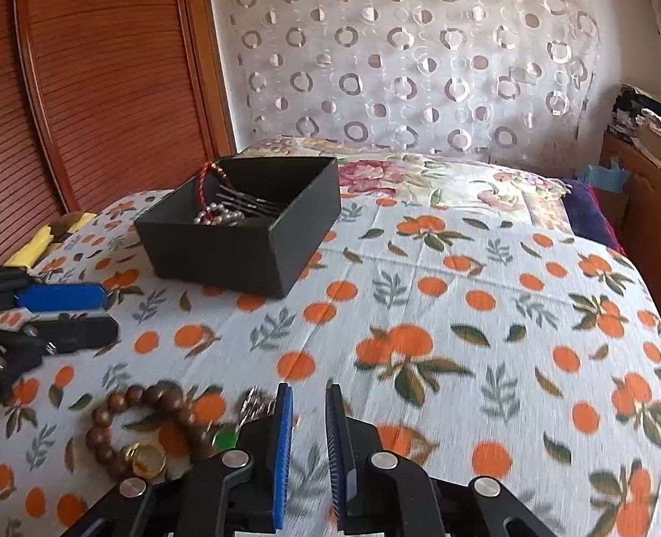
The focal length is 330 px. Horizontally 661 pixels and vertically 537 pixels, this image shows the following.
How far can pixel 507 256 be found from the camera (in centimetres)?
24.6

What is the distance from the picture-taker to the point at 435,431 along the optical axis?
0.455ft

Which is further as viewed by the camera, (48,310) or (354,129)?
(354,129)

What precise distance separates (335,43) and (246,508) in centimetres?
218.9

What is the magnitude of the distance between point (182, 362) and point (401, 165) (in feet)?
3.79

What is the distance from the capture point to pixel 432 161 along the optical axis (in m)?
1.21

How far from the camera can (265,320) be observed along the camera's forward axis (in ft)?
0.69

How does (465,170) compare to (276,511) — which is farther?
(465,170)

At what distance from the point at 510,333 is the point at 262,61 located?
2.29 metres

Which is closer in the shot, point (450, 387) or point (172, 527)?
point (172, 527)

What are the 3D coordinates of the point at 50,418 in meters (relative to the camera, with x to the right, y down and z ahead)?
(-0.187, 0.093, 0.146)

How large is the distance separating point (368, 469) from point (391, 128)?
211.8cm

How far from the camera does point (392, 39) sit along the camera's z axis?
1588 mm

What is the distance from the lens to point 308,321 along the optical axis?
0.20 meters

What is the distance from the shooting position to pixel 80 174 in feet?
2.48

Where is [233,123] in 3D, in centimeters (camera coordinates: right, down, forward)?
(-68.4, -108.0, 221.2)

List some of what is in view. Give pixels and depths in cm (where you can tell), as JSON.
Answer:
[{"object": "gold ring", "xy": [146, 460]}, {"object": "ribbed wooden panel", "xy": [108, 75], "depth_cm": 75.5}, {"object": "brown wooden bead bracelet", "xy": [137, 424]}]

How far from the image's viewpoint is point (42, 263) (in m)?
0.32
